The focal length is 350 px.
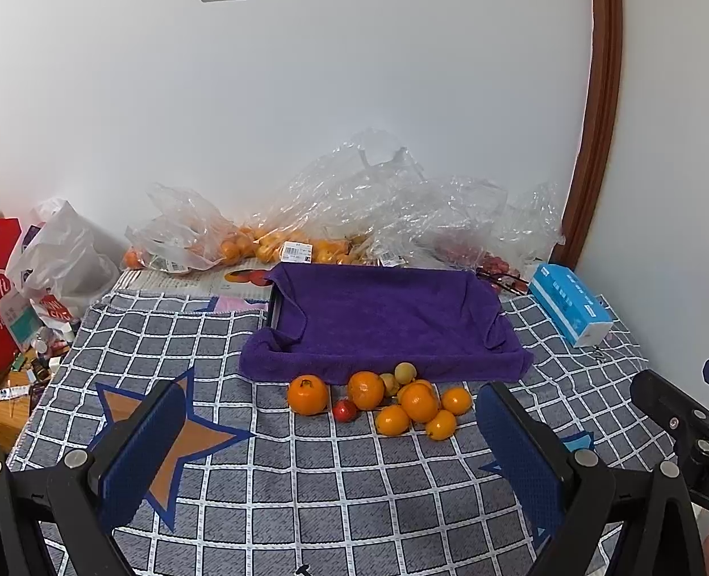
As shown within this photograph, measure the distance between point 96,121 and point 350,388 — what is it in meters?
0.657

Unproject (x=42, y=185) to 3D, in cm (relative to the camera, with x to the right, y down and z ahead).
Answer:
(-67.5, -22.5, 51.0)

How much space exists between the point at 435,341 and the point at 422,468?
0.649ft

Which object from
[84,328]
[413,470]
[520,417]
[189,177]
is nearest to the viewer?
[520,417]

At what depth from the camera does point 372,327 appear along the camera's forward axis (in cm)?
47.9

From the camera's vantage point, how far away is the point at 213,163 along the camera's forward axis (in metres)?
0.577

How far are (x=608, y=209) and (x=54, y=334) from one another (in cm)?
124.6

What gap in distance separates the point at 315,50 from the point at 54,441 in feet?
2.219

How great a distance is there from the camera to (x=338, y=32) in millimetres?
483

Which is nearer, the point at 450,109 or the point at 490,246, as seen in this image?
the point at 450,109

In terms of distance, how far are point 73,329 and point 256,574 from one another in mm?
572

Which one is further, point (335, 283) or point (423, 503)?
point (335, 283)

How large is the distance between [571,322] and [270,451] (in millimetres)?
471

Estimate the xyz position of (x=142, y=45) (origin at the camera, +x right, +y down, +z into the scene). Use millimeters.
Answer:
(-368, -435, 424)

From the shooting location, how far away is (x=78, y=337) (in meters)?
0.373

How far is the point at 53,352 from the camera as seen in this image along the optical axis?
1.698ft

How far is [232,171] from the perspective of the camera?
593mm

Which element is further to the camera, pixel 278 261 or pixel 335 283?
pixel 278 261

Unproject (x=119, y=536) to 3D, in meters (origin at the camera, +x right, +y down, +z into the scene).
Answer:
(-0.196, 0.216, 0.191)

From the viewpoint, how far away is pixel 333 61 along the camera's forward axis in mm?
512

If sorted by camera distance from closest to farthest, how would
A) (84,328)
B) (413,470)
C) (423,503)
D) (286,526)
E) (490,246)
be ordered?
1. (286,526)
2. (423,503)
3. (413,470)
4. (84,328)
5. (490,246)

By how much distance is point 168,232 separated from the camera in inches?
16.90

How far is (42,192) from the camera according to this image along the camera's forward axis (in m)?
0.518
